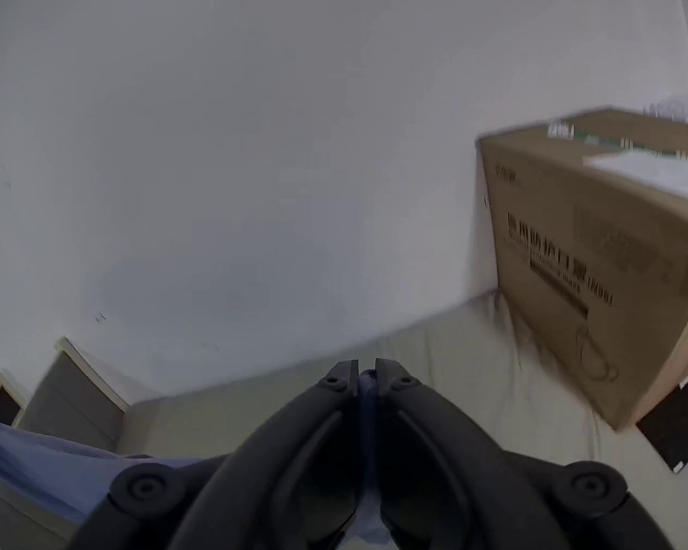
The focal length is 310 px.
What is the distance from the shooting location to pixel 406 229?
0.768 meters

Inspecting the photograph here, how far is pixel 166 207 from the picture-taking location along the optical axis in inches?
26.12

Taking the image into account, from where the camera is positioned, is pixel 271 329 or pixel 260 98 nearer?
pixel 260 98

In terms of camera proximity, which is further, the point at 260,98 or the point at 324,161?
the point at 324,161

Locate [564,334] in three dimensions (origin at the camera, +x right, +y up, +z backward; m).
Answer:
(0.507, -0.155, -0.588)

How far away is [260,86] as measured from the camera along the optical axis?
0.551m

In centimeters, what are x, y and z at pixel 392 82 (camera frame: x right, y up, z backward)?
(10.2, 41.8, -57.3)

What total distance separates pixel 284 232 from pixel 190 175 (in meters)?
0.268

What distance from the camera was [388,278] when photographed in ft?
2.746

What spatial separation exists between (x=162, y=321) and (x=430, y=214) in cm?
83.6

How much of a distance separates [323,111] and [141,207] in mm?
506

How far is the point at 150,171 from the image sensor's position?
61.3 centimetres

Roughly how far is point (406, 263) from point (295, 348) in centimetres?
42.8

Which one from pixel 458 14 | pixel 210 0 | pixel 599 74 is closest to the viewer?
pixel 210 0

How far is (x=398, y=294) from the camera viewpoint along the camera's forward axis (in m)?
0.869

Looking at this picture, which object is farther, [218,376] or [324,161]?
[218,376]

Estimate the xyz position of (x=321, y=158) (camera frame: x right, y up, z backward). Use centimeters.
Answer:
(-5.3, 25.8, -65.2)

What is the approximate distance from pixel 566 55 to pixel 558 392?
87.9 centimetres

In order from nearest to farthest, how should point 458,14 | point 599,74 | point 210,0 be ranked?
point 210,0
point 458,14
point 599,74

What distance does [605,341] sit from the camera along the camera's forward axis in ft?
1.427

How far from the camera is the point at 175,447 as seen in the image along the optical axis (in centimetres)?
78.8

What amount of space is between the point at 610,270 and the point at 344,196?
1.889ft

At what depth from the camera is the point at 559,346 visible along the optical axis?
2.026 ft
